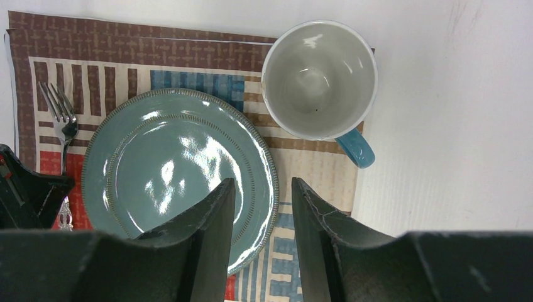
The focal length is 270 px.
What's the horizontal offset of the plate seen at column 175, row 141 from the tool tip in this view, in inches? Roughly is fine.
Roughly 4 inches left.
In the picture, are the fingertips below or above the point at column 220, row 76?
In the picture, the fingertips are below the point at column 220, row 76.
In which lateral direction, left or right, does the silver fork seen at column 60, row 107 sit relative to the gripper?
Left, as far as I can tell.
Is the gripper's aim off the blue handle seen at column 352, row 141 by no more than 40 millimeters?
no
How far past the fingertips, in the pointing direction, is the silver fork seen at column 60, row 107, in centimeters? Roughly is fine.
The silver fork seen at column 60, row 107: 15 centimeters.
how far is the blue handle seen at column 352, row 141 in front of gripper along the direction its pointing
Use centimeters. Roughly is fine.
The blue handle seen at column 352, row 141 is 6 centimeters ahead.
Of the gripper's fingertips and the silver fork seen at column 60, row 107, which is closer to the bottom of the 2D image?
The gripper's fingertips are closer to the bottom edge than the silver fork seen at column 60, row 107.
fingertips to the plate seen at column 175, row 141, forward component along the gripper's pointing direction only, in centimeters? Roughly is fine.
I'd say 12 centimeters.
